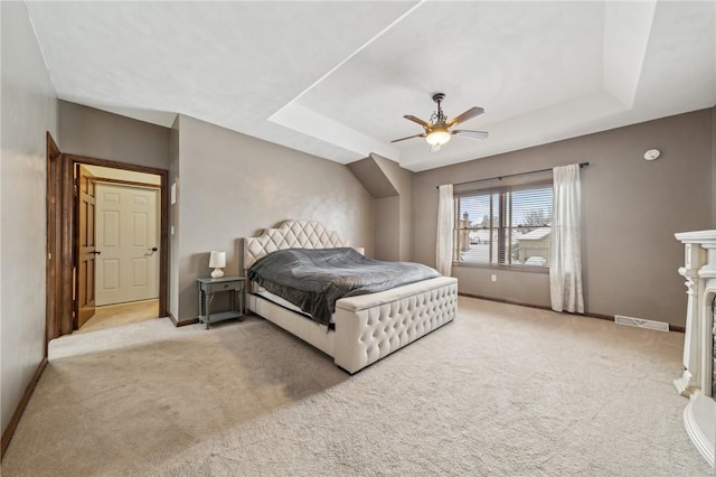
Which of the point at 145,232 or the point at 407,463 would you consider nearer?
the point at 407,463

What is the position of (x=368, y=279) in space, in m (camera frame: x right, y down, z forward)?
(0.11, 0.43, 2.73)

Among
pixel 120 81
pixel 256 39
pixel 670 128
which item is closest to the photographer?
pixel 256 39

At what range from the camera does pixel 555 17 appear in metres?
2.28

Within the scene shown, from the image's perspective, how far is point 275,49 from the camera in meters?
2.30

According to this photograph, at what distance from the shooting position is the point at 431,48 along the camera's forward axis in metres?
2.63

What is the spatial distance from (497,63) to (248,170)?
3.59 meters

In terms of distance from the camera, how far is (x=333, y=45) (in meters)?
2.23

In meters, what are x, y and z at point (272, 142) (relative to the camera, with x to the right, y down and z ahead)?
(-1.45, -1.62, 4.43)

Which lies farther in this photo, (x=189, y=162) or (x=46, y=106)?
(x=189, y=162)

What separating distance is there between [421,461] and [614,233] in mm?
4354

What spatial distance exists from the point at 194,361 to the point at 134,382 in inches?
17.4

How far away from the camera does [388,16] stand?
1.93m

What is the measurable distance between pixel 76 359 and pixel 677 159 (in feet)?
23.5

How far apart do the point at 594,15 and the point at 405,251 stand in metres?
4.56

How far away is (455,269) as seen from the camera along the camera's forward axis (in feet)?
18.3

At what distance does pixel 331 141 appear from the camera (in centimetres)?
446

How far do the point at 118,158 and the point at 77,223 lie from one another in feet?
3.14

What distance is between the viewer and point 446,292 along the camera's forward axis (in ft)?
11.2

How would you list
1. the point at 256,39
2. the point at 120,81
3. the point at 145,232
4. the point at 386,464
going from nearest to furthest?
the point at 386,464 → the point at 256,39 → the point at 120,81 → the point at 145,232

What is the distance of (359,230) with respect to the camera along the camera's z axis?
604cm

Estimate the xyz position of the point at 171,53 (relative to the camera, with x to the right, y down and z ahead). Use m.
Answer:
(-1.66, -1.65, 2.33)

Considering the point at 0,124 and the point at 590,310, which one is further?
the point at 590,310
